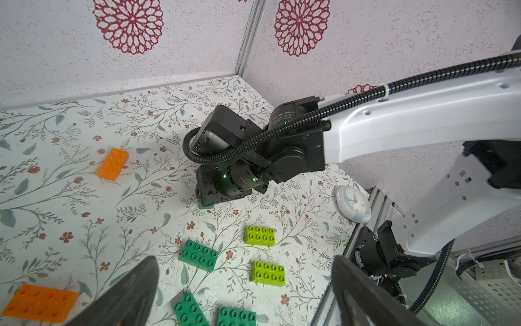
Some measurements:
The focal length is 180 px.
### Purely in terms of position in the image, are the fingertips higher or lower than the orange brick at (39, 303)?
higher

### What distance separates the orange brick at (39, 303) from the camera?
23.6cm

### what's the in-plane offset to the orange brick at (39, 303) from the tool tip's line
27.1cm to the left, then 17.4cm down

